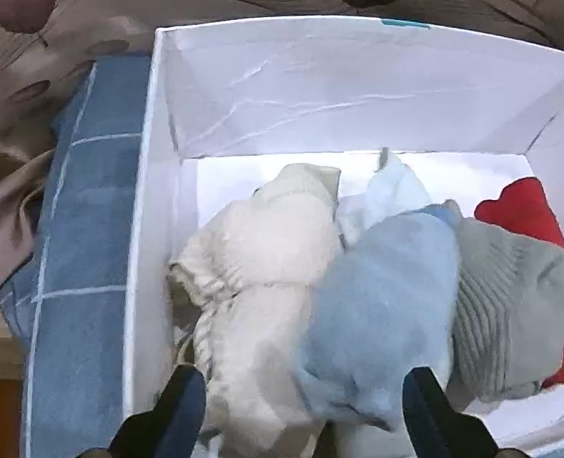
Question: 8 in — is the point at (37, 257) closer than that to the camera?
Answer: No

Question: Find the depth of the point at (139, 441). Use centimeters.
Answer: 8.1 cm

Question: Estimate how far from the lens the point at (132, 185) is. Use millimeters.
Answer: 293 mm

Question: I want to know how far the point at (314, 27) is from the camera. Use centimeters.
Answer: 22.7 cm

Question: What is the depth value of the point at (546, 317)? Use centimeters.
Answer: 17.8 cm

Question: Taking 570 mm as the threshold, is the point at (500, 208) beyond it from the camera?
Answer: No

